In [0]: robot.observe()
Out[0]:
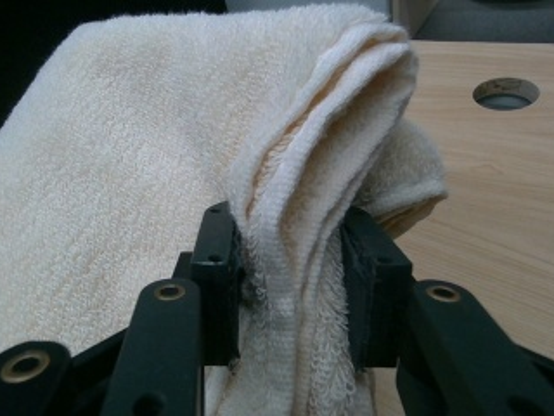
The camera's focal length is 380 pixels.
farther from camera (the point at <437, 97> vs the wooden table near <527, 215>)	The point at <437, 97>.
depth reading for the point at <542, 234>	251 millimetres.
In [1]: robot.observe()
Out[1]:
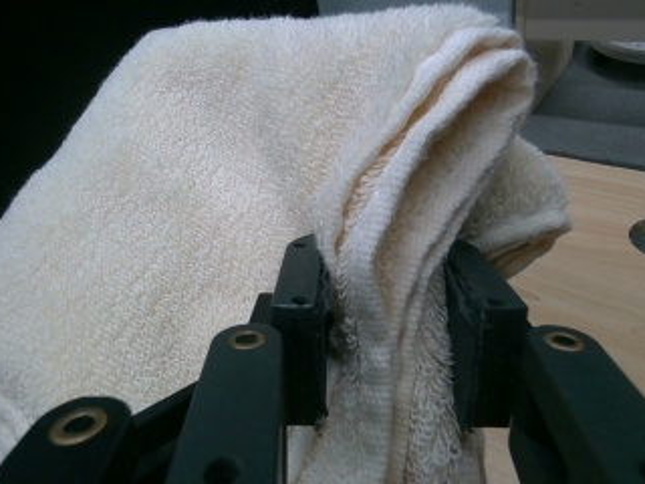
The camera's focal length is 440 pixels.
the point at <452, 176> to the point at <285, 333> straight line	40 millimetres.
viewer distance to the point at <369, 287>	74 millimetres.
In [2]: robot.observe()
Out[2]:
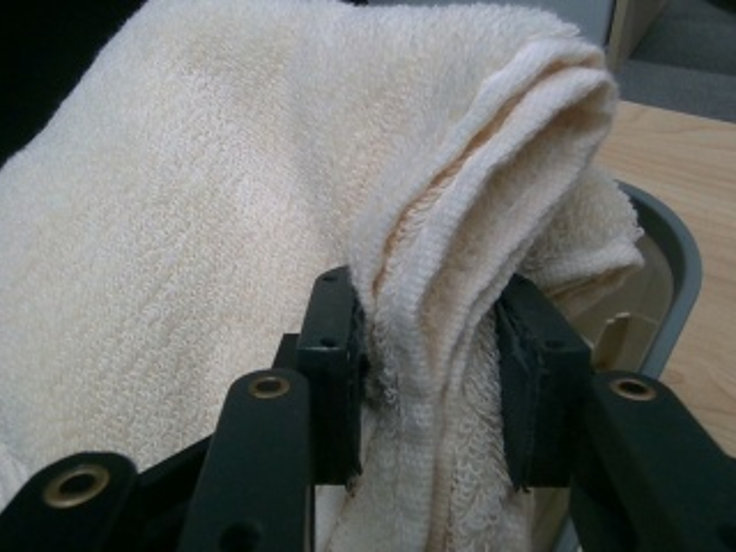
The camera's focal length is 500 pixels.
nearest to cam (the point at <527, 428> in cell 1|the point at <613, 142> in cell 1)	The point at <527, 428> in cell 1.
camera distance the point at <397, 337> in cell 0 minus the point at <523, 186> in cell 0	-201 millimetres.
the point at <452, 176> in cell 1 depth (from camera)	77 millimetres.
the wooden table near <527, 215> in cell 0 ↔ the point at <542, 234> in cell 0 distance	16 millimetres.
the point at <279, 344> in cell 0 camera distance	75 millimetres.
